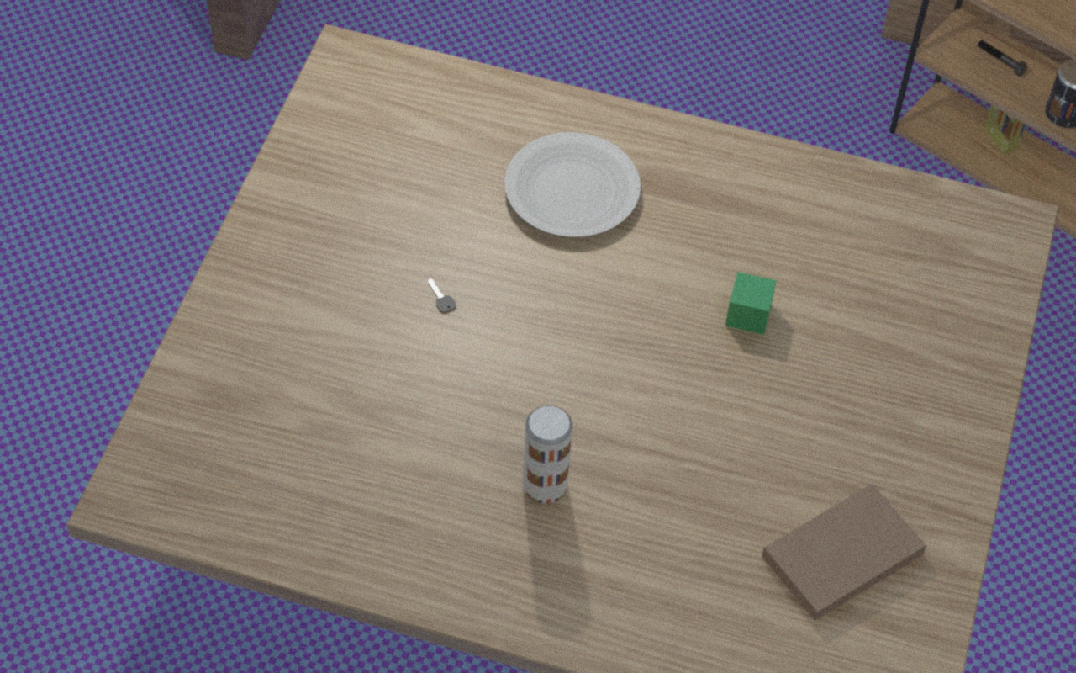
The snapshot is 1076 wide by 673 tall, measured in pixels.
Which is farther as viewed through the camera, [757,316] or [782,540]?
[757,316]

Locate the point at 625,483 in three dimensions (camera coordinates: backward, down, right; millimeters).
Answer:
(-2407, 172, 103)

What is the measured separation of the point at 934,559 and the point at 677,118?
72.2 cm

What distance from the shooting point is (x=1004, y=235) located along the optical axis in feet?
8.677

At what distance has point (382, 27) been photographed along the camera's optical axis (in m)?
4.116

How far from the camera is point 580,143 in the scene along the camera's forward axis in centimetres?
269.5

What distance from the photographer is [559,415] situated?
2299 millimetres

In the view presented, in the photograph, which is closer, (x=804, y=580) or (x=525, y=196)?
(x=804, y=580)

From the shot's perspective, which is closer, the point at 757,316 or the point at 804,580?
the point at 804,580

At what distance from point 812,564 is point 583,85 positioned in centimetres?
188.5

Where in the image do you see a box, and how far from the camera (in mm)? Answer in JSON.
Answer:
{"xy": [843, 551], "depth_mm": 2337}

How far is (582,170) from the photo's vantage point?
2.681 metres

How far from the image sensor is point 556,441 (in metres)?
2.281

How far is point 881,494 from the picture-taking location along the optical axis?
238.4 centimetres

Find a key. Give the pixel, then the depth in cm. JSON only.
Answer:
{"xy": [443, 299], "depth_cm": 255.2}

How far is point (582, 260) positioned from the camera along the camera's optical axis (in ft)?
8.527

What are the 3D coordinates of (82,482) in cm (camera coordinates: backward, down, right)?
(-347.2, 24.6, -76.9)

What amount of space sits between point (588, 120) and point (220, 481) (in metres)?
0.720

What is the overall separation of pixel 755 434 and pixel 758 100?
5.548 feet
